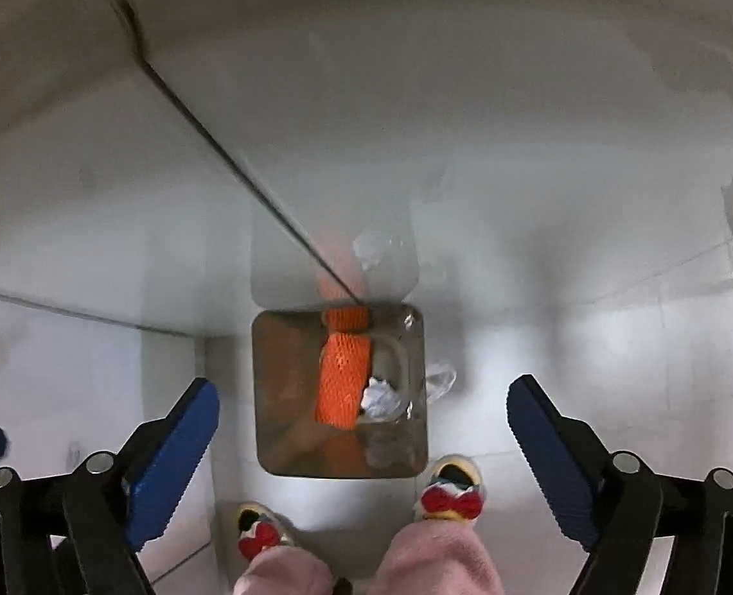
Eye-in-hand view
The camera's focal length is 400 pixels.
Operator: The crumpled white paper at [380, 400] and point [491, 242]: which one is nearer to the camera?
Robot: point [491, 242]
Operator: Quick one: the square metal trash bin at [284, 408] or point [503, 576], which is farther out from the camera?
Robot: point [503, 576]
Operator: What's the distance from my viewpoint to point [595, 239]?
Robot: roughly 0.247 metres
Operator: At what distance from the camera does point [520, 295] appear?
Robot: roughly 0.490 metres
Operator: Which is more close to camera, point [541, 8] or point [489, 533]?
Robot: point [541, 8]
